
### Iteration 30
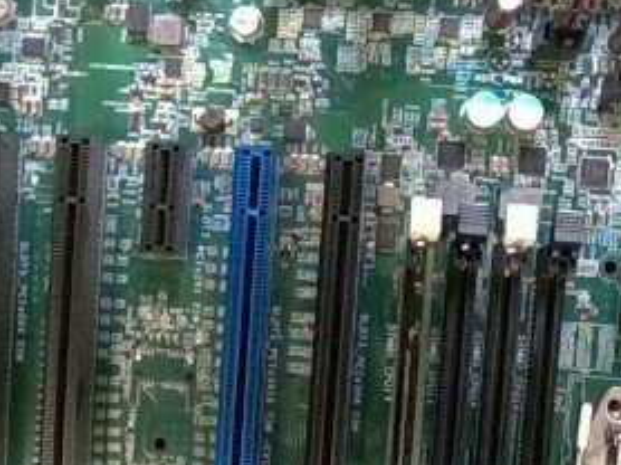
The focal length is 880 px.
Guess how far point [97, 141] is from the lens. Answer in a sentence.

I'd estimate 20.3 cm.

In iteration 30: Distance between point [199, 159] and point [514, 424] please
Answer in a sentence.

It comes to 9.5 cm.


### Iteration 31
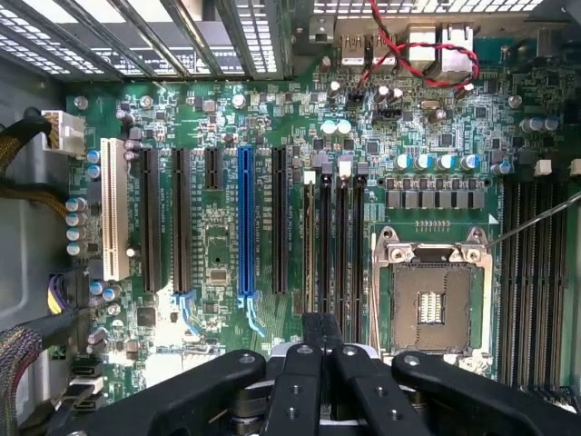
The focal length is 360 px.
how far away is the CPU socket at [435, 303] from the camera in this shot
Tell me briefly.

Depth: 22.4 cm.

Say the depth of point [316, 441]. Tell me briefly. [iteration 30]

19.6 cm from the camera.

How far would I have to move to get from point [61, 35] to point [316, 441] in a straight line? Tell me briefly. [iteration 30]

About 11.1 cm apart.

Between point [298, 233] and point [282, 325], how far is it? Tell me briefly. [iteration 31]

5.9 cm

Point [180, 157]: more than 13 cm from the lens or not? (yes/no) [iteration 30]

yes

